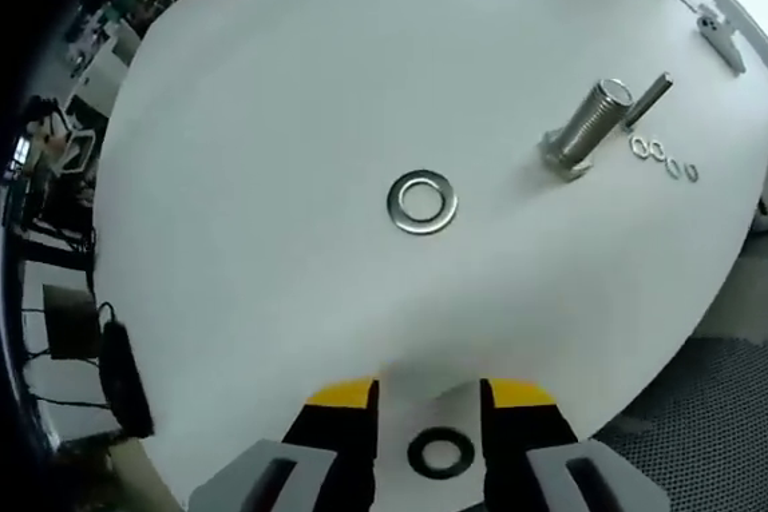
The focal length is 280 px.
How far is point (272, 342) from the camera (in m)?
0.140
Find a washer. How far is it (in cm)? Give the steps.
Pixel: (420, 177)
Edges: (387, 202), (456, 202)
Size in pixels = 456 - 387 = 69 px
Actual size: about 3.7 cm
Depth = focal length * actual size / size in pixels = 280 * 3.7 / 69 = 15.0 cm
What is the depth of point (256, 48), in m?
0.182
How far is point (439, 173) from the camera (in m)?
0.153
